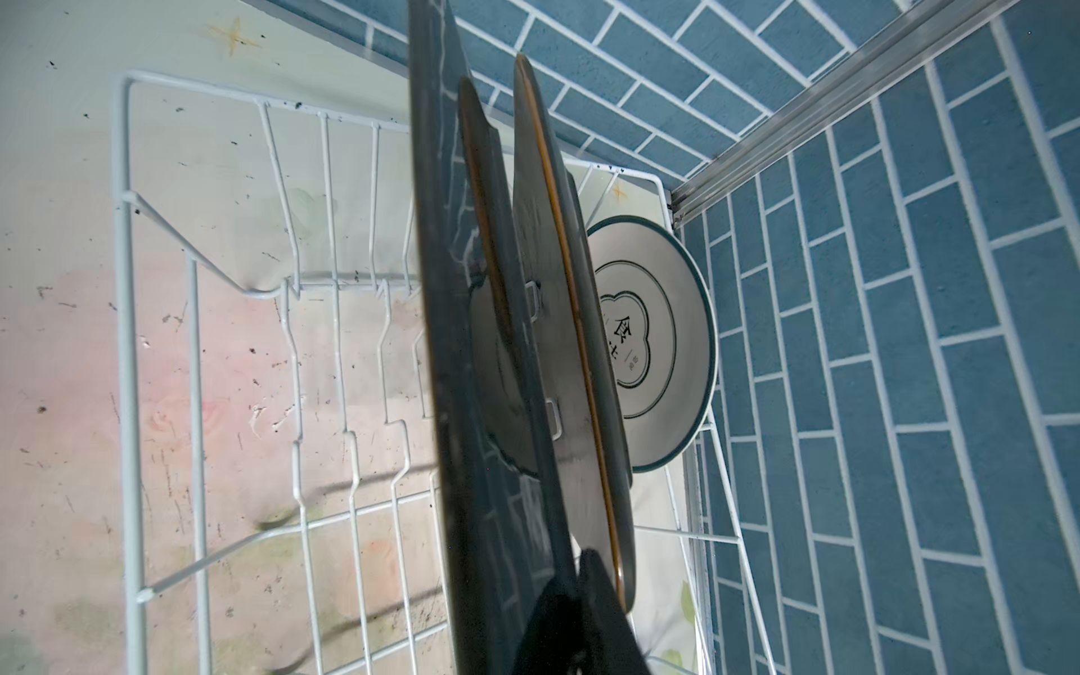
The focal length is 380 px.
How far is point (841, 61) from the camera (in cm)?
38.1
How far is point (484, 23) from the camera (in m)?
0.35
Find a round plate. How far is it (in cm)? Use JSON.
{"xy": [650, 287], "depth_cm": 27.4}
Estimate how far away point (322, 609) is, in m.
0.25
